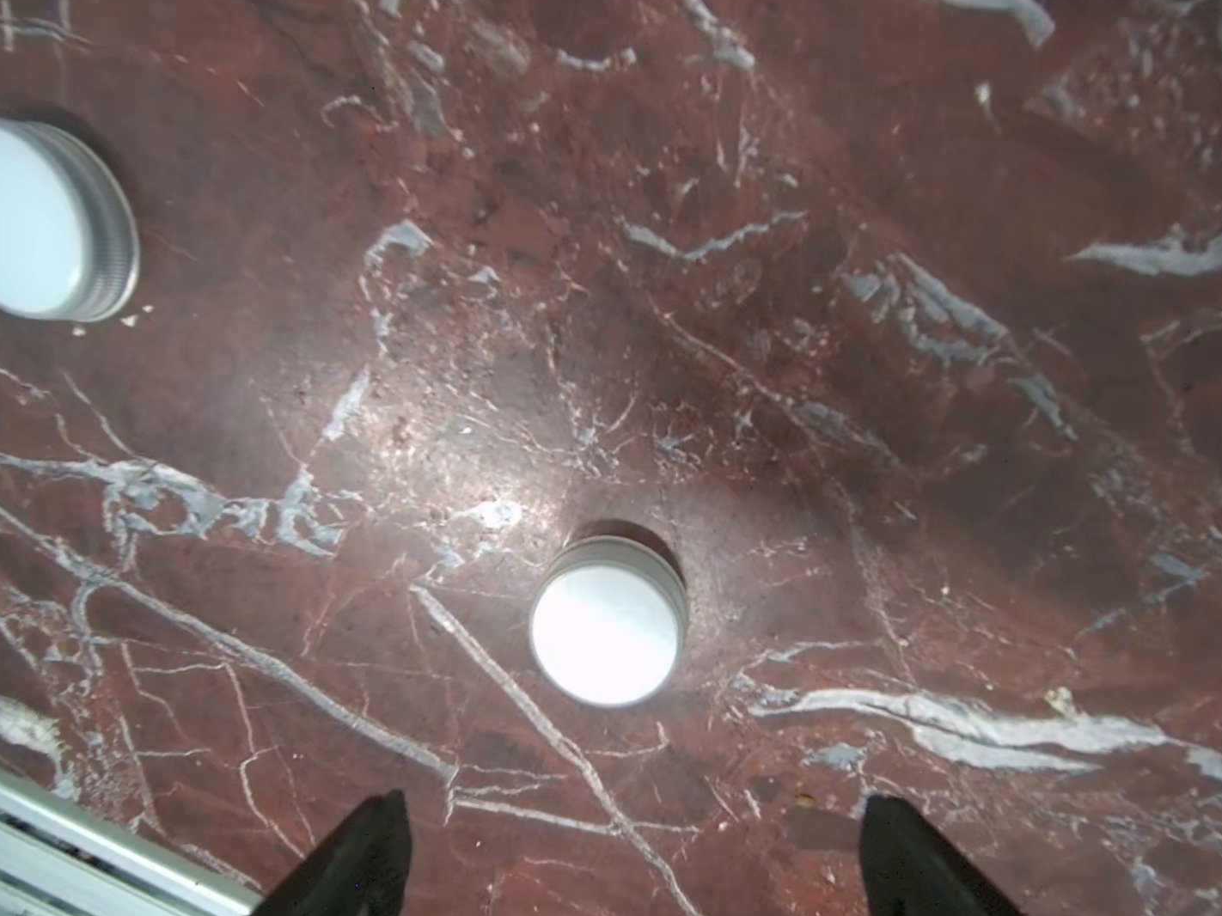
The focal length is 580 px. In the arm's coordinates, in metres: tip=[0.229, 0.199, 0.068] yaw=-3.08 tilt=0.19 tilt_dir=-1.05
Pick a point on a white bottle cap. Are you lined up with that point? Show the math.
White bottle cap: pixel (27, 206)
Spot straight below the gripper: (650, 655)
Offset right in the image ~ -0.140 m
Offset up in the image ~ 0.096 m
Image right, in the arm's axes = (cos(yaw), sin(yaw)) = (cos(-3.08), sin(-3.08)) = (-0.998, -0.062)
Image up, in the arm's axes = (-sin(yaw), cos(yaw)) = (0.062, -0.998)
Move = offset right * image right + offset up * image up = -0.140 * (-0.998, -0.062) + 0.096 * (0.062, -0.998) = (0.146, -0.087) m
Goal = tip + move = (0.229, 0.199) + (0.146, -0.087) = (0.375, 0.112) m
Distance to move = sqrt(0.146**2 + (-0.087)**2) = 0.170 m
Lined up (within 0.02 m)? 0.170 >= 0.02, so no
